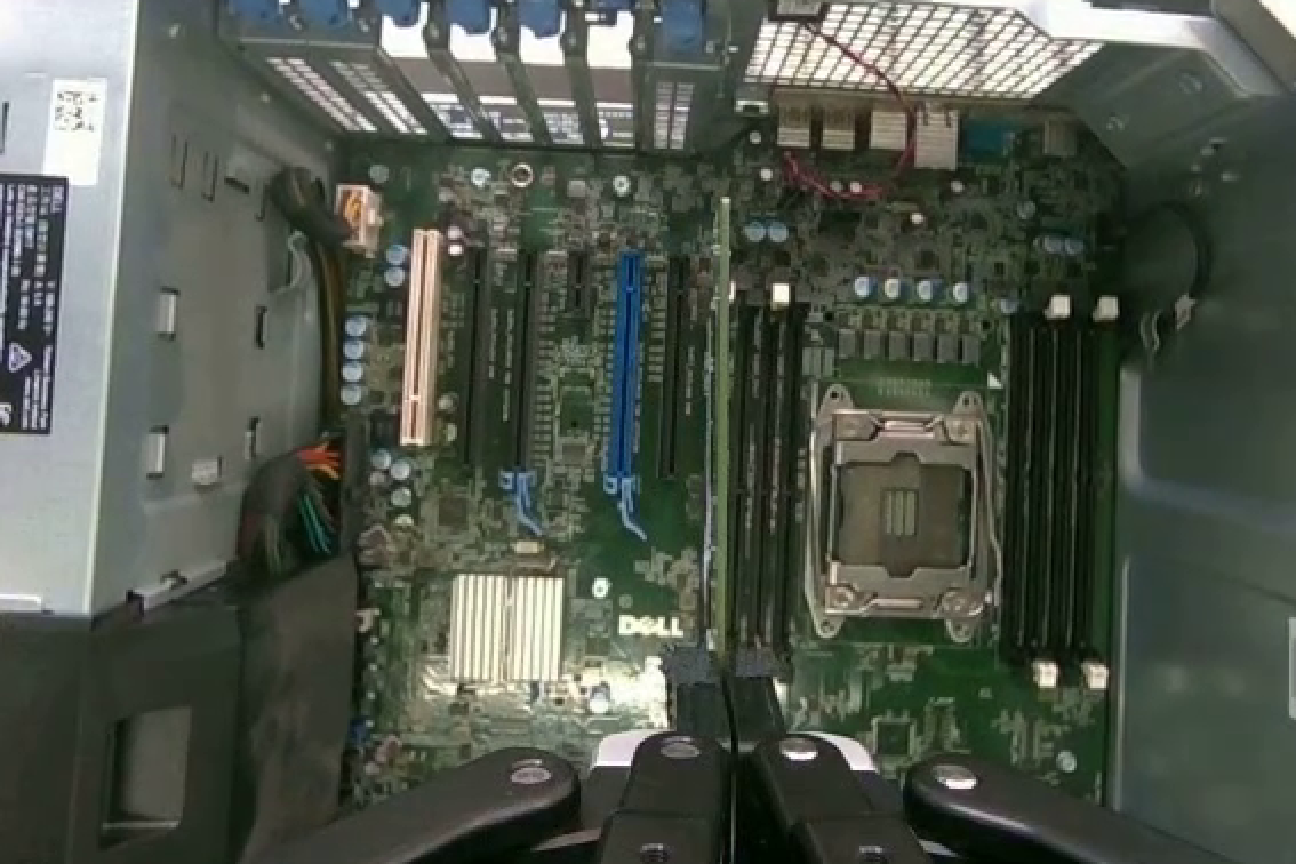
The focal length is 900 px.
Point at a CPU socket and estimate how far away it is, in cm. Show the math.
Location: (901, 536)
Endpoints: (897, 616), (905, 412)
Span in pixels = √((905 - 897)² + (616 - 412)²) = 204 px
True span ≈ 8.3 cm
Distance from the camera = focal length · true span / span in pixels = 900 · 8.3 / 204 = 36.6 cm
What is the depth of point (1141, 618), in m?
0.355
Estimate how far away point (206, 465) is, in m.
0.276
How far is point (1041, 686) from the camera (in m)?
0.369
